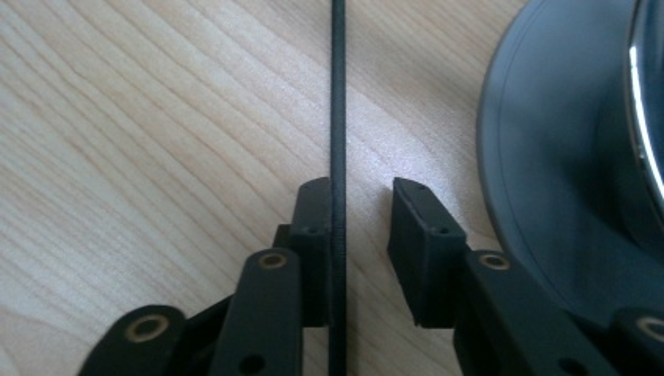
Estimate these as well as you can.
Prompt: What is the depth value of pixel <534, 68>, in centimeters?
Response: It's roughly 11.4 cm from the lens.

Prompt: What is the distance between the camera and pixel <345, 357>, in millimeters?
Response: About 106 mm.

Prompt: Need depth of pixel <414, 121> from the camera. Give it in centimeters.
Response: About 11.7 cm from the camera.

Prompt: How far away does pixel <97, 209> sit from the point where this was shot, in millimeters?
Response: Approximately 114 mm.

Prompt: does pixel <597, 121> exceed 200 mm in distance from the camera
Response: No

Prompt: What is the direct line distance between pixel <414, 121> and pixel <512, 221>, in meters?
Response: Best guess: 0.046 m.

